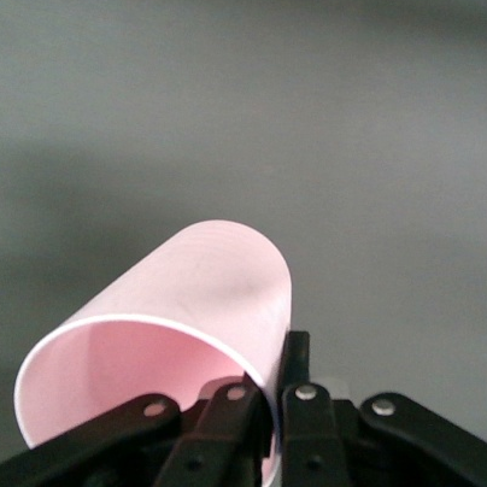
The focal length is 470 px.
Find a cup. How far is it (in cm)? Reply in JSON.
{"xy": [197, 316], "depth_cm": 13.7}
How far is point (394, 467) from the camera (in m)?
0.10
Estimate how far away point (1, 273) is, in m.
0.45
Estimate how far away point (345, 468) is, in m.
0.09
